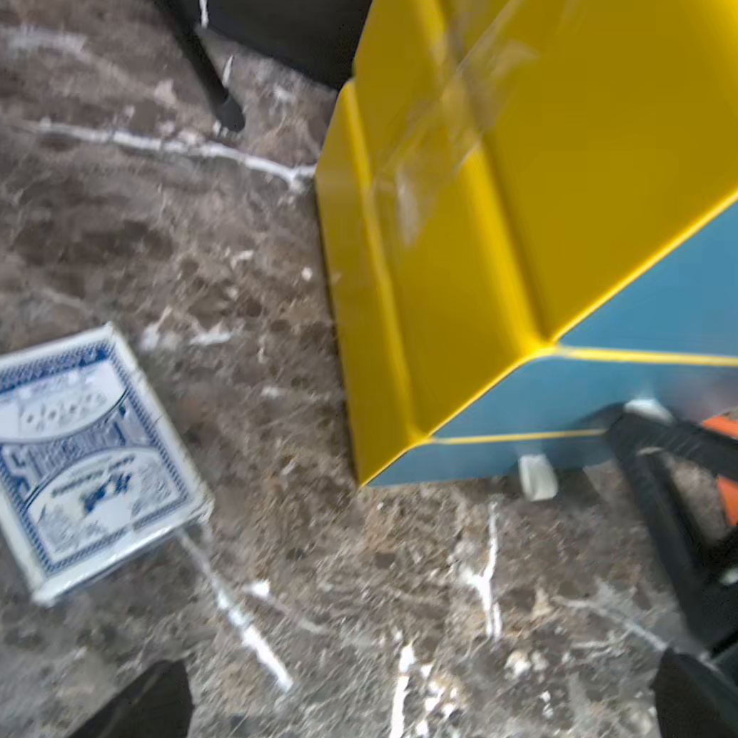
Test item: indicate whether the blue-and-white playing card box at x=87, y=475 is located left or right of the gripper. Tell me briefly. Answer: Going by the photo, left.
In the approach direction, what's the distance between the fingertips and the blue-and-white playing card box at x=87, y=475? Tell me briefly. Answer: The blue-and-white playing card box at x=87, y=475 is 9.7 cm ahead.
